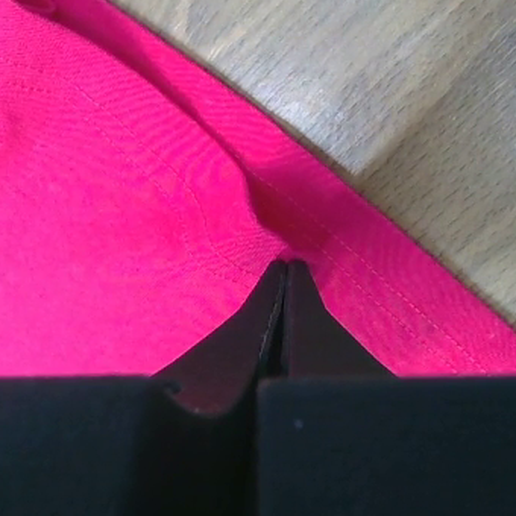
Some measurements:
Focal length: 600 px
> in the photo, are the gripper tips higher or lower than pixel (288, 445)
The gripper tips are higher in the photo.
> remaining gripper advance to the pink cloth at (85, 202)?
The pink cloth at (85, 202) is 31 mm ahead.
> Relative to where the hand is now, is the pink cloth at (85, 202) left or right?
Left!
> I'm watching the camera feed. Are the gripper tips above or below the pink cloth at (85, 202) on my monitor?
In the picture, the gripper tips are below the pink cloth at (85, 202).
